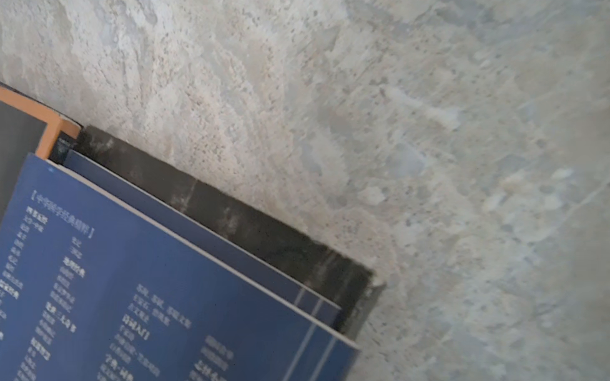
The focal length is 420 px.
Comparing the spot at (45, 54) and the spot at (451, 203), the more distant object is the spot at (45, 54).
Comparing the spot at (492, 137) and the spot at (229, 146), the more distant object is the spot at (229, 146).
Comparing the spot at (200, 357) and the spot at (12, 123), the more distant object is the spot at (12, 123).
The spot at (12, 123) and the spot at (534, 104) are 19.1 centimetres apart.
Measured from the camera, the spot at (534, 104) is 14.2 centimetres away.
